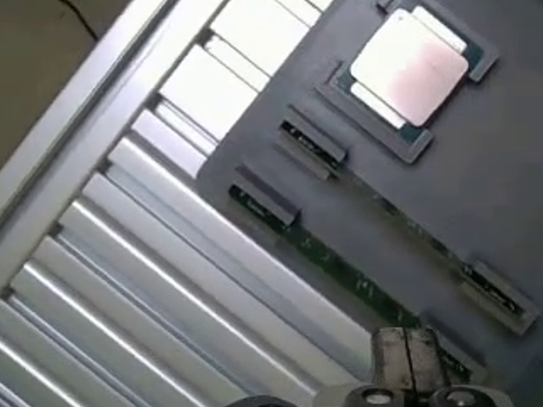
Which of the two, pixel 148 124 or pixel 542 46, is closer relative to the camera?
pixel 542 46

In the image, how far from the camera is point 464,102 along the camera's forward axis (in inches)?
11.74

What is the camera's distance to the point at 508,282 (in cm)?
30.4

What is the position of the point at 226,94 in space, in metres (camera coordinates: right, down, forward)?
(-0.021, -0.053, 0.323)

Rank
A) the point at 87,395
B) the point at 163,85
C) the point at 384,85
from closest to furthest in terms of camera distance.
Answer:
the point at 384,85, the point at 163,85, the point at 87,395

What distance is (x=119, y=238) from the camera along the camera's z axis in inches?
13.42

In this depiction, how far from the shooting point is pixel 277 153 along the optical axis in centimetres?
31.5

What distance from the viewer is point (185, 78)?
0.326 meters

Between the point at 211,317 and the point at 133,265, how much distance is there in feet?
0.152

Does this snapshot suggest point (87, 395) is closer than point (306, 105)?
No

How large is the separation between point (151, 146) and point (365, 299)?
0.127 meters

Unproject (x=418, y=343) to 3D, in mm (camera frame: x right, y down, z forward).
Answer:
(32, 30, 144)

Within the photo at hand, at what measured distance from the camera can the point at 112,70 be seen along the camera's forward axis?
0.329 metres

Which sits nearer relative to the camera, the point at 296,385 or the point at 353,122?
the point at 353,122

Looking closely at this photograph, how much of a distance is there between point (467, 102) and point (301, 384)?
0.158 meters

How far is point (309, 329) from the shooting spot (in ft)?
1.088

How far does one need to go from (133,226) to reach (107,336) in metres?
0.057

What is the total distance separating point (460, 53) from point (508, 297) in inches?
4.35

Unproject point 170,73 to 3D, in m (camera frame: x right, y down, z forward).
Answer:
(-0.048, -0.063, 0.329)

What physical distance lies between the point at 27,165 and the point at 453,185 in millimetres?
206

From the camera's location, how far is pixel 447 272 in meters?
0.308

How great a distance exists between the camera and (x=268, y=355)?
33.6cm

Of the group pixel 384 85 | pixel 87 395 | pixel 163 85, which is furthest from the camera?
pixel 87 395
